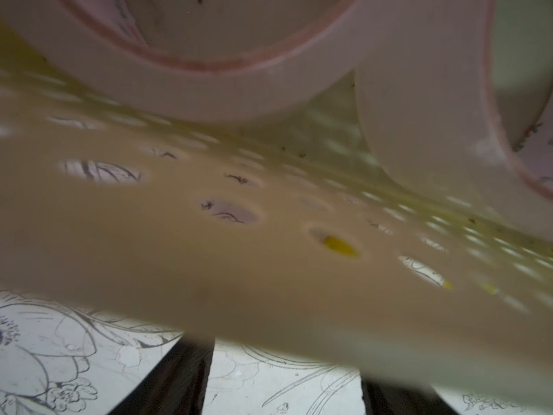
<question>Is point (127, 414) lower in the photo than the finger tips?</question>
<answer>Yes</answer>
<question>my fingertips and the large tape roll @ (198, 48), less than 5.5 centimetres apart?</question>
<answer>No</answer>
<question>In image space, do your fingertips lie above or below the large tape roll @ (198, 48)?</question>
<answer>Below</answer>
